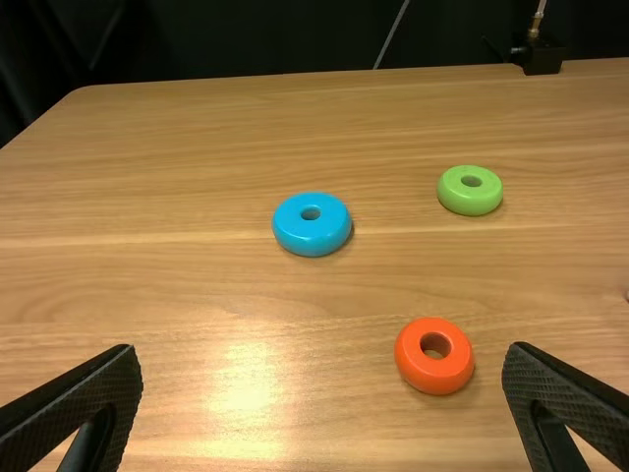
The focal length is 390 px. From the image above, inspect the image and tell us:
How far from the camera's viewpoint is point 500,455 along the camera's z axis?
185 millimetres

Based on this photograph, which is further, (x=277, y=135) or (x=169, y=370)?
(x=277, y=135)

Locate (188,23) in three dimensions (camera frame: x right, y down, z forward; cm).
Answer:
(-19.9, -32.5, 58.6)

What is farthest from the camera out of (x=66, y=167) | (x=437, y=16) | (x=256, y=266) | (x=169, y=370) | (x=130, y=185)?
(x=437, y=16)

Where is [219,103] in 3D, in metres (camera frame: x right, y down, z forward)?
(-0.131, -0.174, 0.511)

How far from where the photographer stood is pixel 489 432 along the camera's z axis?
0.194m

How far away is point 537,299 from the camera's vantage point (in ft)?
0.827

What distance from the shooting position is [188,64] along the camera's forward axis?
623 millimetres

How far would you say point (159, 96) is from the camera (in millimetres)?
540

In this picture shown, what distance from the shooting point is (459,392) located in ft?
0.687

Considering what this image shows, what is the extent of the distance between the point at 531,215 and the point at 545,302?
9.1 centimetres

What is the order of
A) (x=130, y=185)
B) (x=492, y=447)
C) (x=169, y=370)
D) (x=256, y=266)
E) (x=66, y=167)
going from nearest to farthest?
(x=492, y=447)
(x=169, y=370)
(x=256, y=266)
(x=130, y=185)
(x=66, y=167)

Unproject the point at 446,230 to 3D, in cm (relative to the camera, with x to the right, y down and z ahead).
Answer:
(10.3, -0.3, 30.6)

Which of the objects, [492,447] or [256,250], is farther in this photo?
[256,250]

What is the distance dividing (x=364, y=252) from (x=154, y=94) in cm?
42.6

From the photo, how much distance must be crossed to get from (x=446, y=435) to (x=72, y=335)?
0.239 meters

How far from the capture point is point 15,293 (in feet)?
0.931

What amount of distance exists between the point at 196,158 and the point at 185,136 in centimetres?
5.8

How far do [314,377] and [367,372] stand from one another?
3.0cm

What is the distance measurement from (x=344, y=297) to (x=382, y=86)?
362mm

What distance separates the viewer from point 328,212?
0.300 metres

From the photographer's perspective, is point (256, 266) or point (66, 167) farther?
point (66, 167)

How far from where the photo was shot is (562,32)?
22.47 inches
